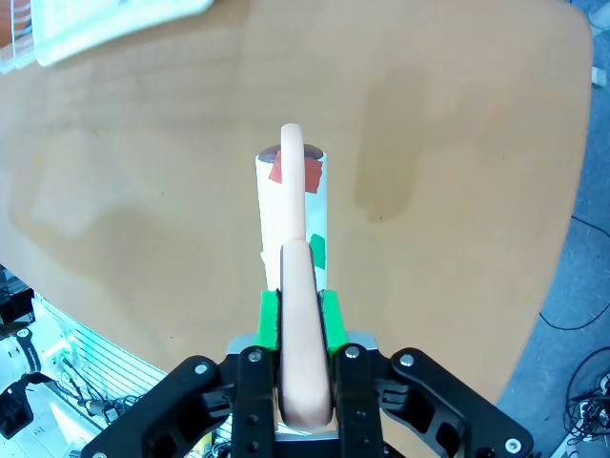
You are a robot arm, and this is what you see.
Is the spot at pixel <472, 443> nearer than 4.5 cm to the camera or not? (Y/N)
N

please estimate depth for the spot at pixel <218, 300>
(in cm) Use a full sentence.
Along the camera's viewing axis, the spot at pixel <218, 300> is 44.2 cm out.

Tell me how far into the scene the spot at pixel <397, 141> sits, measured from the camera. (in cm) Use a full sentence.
The range from the camera to the spot at pixel <397, 141> is 32.3 cm.

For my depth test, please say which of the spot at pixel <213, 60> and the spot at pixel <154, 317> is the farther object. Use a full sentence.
Of the spot at pixel <213, 60> and the spot at pixel <154, 317>, the more distant from the viewpoint is the spot at pixel <154, 317>.

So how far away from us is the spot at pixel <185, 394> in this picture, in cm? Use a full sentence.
Seen from the camera, the spot at pixel <185, 394> lies at a depth of 9.6 cm.

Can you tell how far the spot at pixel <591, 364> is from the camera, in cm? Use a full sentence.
The camera sees the spot at pixel <591, 364> at a depth of 103.7 cm.

